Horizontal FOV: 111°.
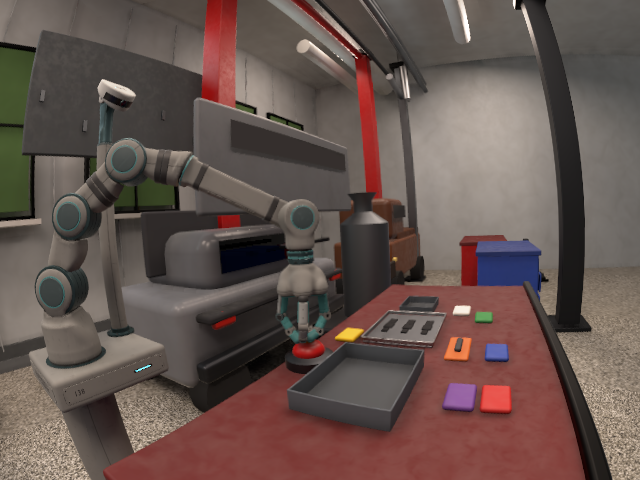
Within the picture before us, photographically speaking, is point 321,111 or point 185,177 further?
point 321,111

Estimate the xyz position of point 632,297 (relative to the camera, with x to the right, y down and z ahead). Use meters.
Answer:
(4.118, 0.758, 2.910)

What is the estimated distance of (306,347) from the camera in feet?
2.445

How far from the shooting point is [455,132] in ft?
19.844

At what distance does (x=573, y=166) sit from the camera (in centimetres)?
242.5

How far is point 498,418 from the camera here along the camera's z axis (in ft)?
1.479

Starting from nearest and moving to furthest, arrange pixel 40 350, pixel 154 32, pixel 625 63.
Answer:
pixel 40 350 < pixel 154 32 < pixel 625 63

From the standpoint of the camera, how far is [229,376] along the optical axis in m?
1.826

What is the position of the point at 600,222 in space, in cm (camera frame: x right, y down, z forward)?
(543.2, -33.9, 476.0)

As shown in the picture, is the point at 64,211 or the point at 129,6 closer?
the point at 64,211

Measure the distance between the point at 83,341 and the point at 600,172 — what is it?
24.249 ft

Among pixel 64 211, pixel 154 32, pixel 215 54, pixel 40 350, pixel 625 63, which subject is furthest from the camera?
pixel 625 63

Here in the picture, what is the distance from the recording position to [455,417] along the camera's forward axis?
1.584 feet

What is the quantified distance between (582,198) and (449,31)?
12.816 feet

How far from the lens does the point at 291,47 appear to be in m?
5.256

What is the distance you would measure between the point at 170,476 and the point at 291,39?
5.980 meters

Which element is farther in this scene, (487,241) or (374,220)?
(487,241)

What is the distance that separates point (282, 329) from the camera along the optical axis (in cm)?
229.8

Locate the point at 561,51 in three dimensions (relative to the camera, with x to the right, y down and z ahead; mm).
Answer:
(4826, -3767, 4575)

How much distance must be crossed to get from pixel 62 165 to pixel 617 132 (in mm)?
8810

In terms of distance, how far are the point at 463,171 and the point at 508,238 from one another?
160.7 centimetres

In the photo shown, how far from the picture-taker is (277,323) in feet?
7.918

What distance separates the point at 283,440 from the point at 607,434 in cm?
185.0
